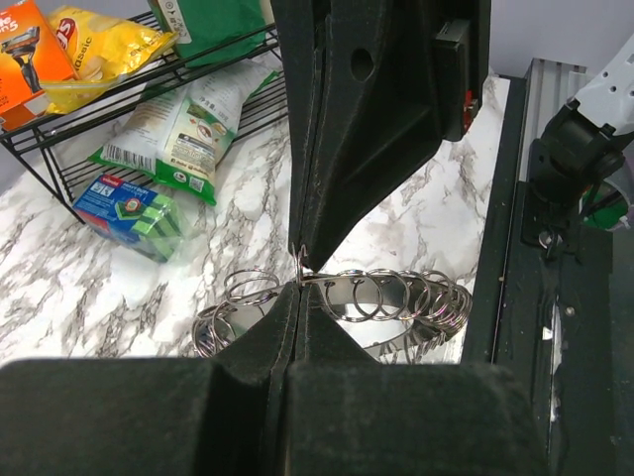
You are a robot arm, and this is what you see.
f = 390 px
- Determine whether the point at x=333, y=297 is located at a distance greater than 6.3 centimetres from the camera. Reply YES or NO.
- YES
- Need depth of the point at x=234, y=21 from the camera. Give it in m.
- 0.487 metres
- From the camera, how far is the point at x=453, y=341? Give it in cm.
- 45.8 centimetres
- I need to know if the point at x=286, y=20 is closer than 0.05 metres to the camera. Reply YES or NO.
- NO
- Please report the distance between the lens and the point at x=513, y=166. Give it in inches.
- 23.4 inches
